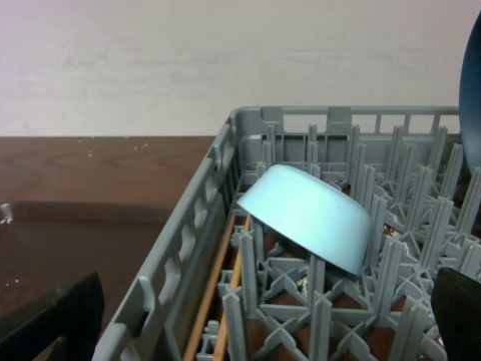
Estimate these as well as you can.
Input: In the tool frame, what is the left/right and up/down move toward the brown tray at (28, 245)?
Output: 27.5 cm to the left; 15.1 cm down
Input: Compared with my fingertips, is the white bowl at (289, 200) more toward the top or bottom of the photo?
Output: top
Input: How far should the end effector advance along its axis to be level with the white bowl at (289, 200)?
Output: 13.6 cm
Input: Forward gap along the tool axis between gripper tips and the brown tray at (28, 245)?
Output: 23.0 cm
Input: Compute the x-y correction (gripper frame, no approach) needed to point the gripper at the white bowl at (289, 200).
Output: 1.5 cm to the right; 4.1 cm down
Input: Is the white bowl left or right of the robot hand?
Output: right
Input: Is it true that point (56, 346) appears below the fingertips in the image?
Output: yes
